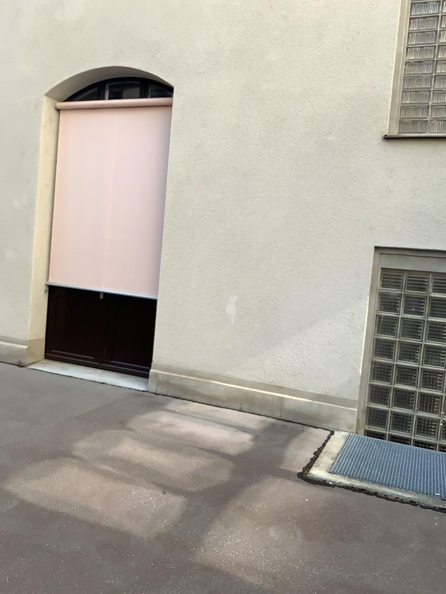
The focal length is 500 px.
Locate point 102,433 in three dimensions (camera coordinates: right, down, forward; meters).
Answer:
(-0.94, 1.08, 3.87)

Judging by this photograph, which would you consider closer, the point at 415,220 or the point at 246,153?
the point at 415,220

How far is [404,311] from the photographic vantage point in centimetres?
437

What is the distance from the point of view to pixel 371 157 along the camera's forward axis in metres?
4.36

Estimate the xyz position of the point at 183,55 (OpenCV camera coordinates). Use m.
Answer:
(-0.40, -2.39, 4.97)

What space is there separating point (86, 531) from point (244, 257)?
2904 millimetres

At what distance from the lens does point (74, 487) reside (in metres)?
2.99

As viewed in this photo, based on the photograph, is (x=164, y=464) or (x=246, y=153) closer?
(x=164, y=464)

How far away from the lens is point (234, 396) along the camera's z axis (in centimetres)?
486

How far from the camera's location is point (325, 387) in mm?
4539

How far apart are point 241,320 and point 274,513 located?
86.6 inches

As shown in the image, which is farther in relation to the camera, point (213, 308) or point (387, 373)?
point (213, 308)

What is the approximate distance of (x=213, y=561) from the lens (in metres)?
2.38

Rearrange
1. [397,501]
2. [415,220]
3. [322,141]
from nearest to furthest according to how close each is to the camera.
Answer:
[397,501] < [415,220] < [322,141]

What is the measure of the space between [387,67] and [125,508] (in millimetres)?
4005

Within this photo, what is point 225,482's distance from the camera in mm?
3225

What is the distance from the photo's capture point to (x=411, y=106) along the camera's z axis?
4254 millimetres

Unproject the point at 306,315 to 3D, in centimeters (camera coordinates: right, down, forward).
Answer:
(76, 19, 460)

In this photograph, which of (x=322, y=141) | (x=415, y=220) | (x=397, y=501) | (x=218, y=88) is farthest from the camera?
(x=218, y=88)

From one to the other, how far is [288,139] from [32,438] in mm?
3346

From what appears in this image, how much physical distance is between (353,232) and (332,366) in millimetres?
1223

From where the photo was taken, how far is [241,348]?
484 cm

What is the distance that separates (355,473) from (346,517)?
64 centimetres
